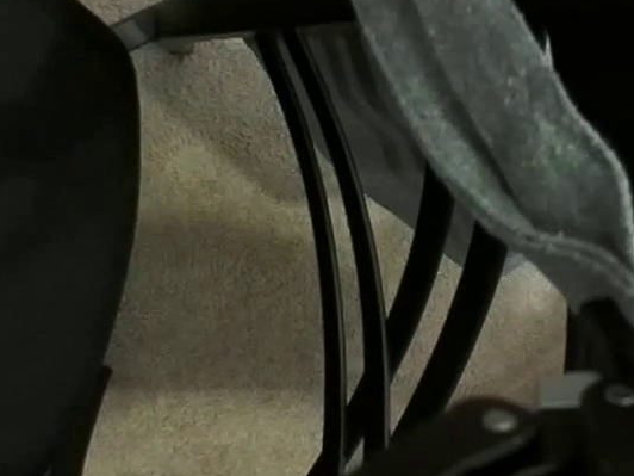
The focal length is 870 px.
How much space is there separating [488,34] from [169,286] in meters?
0.948

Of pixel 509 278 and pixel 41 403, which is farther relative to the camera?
pixel 509 278

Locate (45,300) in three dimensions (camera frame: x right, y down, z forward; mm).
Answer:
(-167, 40, 596)

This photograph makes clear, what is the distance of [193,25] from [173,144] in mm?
540

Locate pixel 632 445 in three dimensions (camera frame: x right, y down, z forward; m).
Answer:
(0.039, 0.026, 0.104)

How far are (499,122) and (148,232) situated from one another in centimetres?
93.4

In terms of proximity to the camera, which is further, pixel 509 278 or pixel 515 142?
pixel 509 278

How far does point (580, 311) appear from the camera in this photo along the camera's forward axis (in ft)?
0.526

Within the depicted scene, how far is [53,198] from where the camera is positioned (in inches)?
23.07

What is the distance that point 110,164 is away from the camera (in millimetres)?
599

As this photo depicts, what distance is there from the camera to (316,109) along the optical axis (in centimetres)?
42.2

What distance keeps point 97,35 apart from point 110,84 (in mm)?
34

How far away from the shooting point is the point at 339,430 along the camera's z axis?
1.381 feet

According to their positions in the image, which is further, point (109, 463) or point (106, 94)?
point (109, 463)

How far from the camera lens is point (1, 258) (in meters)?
0.582

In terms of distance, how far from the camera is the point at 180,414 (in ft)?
3.697

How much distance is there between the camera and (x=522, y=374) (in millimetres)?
1216

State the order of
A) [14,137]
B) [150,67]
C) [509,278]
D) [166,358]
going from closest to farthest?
[14,137], [150,67], [166,358], [509,278]

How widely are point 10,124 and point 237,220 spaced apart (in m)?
0.529

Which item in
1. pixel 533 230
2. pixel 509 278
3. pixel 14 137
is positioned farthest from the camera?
pixel 509 278

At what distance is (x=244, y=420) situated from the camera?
114.8 cm

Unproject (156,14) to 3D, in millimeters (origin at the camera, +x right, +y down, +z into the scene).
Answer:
(-101, -145, 614)

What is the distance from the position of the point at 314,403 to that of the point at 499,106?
1.026 metres
